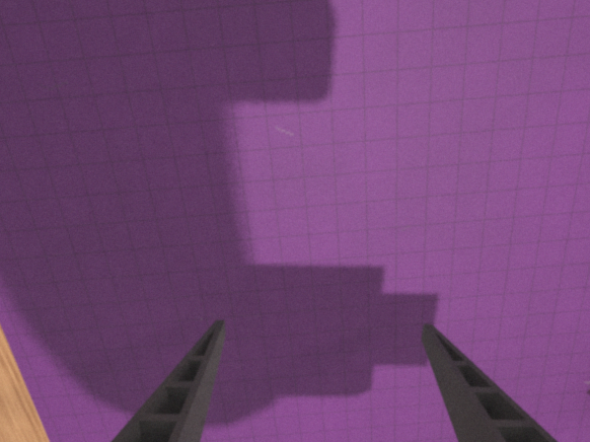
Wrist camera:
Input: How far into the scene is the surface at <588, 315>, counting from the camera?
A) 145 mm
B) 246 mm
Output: A) 145 mm
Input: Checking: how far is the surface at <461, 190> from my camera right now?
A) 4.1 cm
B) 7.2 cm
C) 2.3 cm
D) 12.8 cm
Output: D) 12.8 cm
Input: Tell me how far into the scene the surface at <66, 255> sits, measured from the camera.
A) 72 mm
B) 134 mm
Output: B) 134 mm
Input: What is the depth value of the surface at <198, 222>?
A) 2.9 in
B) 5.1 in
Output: B) 5.1 in
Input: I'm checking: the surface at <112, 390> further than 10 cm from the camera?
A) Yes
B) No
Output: A) Yes
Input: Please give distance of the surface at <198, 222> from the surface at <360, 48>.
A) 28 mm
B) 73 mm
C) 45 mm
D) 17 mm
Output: B) 73 mm
